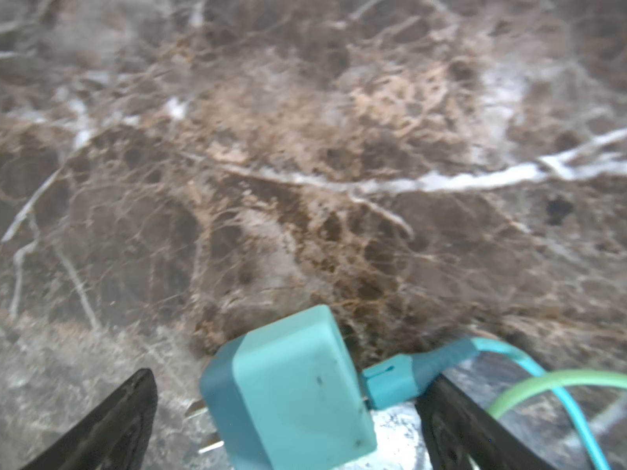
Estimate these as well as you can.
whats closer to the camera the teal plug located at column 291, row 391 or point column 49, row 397 teal plug located at column 291, row 391
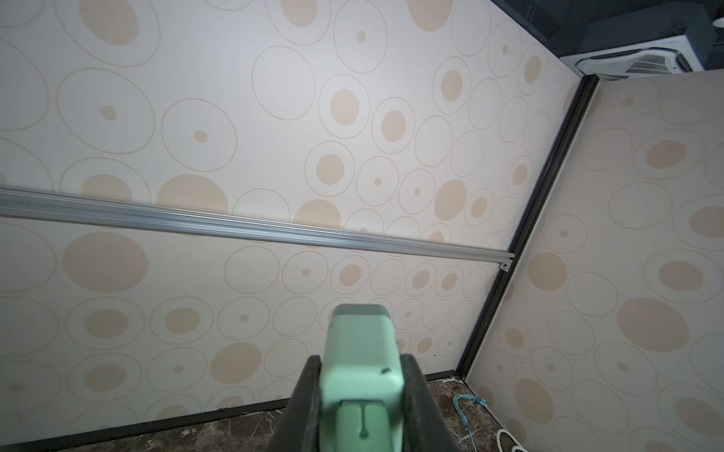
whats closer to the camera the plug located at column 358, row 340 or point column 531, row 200 plug located at column 358, row 340
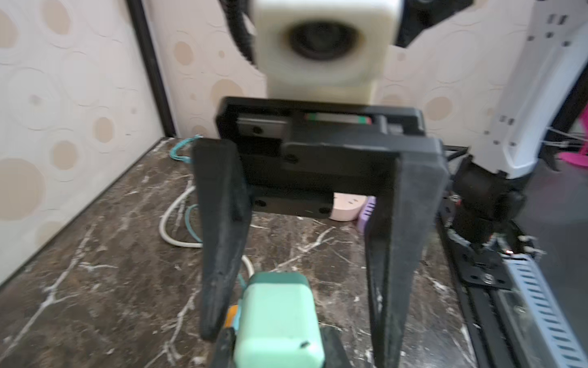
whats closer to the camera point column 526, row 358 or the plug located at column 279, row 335 plug located at column 279, row 335
